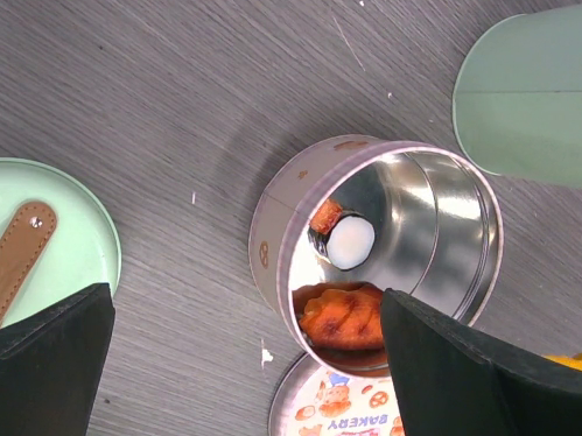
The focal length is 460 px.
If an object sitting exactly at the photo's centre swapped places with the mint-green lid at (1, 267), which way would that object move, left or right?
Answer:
Left
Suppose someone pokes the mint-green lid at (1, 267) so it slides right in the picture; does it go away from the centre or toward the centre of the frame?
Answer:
Toward the centre
